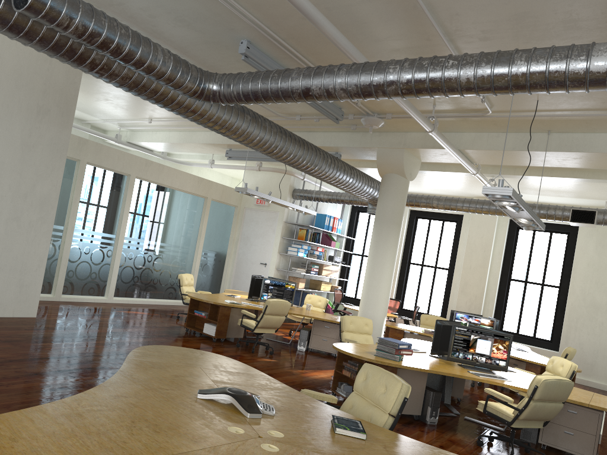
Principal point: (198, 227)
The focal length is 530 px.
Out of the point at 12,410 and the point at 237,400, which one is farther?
the point at 12,410

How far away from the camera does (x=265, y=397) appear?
12.5 feet

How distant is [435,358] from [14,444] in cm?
675

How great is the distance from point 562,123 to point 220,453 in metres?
7.76

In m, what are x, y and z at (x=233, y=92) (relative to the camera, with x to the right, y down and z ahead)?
(0.38, -1.49, 5.79)

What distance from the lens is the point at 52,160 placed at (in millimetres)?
8868

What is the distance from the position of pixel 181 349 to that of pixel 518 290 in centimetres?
1997

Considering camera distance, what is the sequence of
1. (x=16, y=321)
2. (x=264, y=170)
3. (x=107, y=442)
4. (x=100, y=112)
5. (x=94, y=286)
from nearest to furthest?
1. (x=107, y=442)
2. (x=16, y=321)
3. (x=94, y=286)
4. (x=100, y=112)
5. (x=264, y=170)

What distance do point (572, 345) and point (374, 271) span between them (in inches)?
285

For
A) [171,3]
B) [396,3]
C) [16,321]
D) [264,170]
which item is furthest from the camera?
[264,170]

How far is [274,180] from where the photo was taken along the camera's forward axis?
15.1 m

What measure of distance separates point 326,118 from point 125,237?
547 cm

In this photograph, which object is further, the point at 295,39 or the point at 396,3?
the point at 295,39

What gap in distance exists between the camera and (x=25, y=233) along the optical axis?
340 inches

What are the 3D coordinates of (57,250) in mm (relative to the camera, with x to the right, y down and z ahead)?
(-2966, 494, 11083)

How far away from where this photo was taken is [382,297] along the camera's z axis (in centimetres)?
989

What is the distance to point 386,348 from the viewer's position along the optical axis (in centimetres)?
673

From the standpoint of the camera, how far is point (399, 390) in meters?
3.96

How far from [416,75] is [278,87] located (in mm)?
1386

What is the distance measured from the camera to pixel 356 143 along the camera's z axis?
33.6 feet

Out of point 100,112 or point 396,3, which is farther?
point 100,112

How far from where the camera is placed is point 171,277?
1390 cm

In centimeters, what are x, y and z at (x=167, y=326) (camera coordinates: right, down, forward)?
(-62, 197, 1052)
